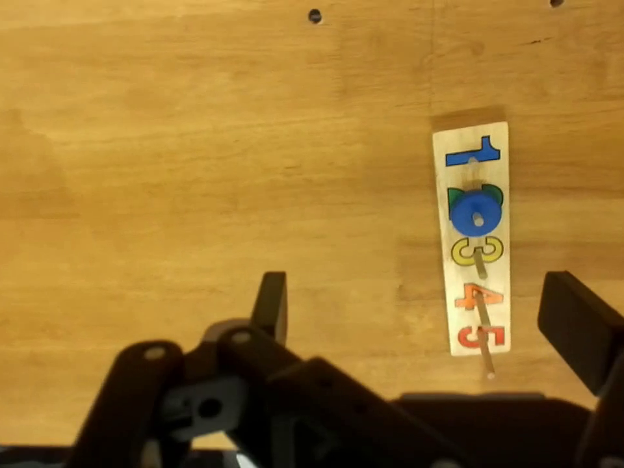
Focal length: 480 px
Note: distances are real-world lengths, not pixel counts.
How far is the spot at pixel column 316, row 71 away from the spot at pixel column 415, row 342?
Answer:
26.2 cm
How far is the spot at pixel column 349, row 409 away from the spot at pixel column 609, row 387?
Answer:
5.0 cm
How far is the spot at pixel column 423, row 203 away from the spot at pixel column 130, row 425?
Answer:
32.9 cm
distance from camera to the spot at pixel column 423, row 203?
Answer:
38.5 cm
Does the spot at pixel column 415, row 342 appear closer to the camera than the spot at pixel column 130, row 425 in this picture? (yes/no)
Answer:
No
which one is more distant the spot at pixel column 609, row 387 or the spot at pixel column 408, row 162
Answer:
The spot at pixel column 408, row 162
